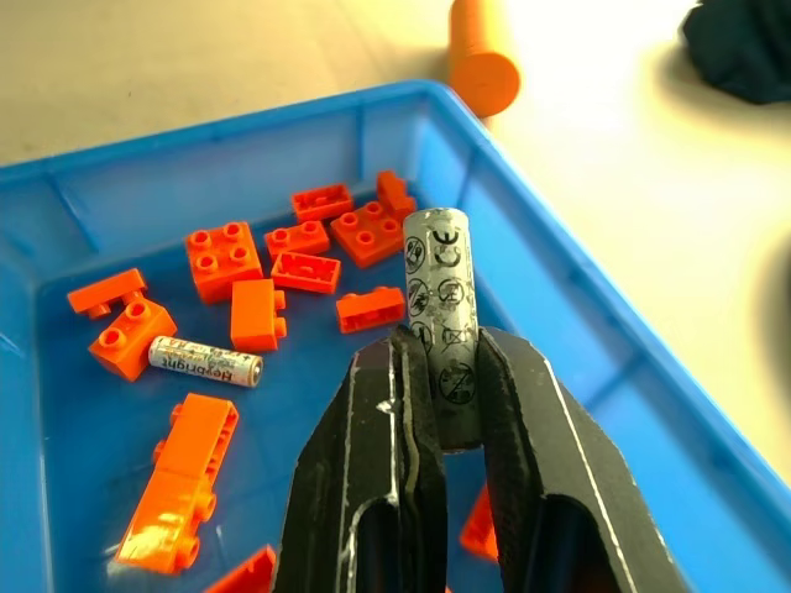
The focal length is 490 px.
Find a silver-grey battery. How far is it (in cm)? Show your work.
Pixel: (440, 284)
Edge pixels: (433, 209), (454, 449)
Size in the image = √((454 − 433)² + (449 − 209)²) = 241 px
True size ≈ 4.7 cm
Distance from the camera = focal length × true size / size in the image = 490 × 4.7 / 241 = 9.6 cm
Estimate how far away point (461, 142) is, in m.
0.23
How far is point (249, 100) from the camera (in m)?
0.33
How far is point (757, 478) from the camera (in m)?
0.14
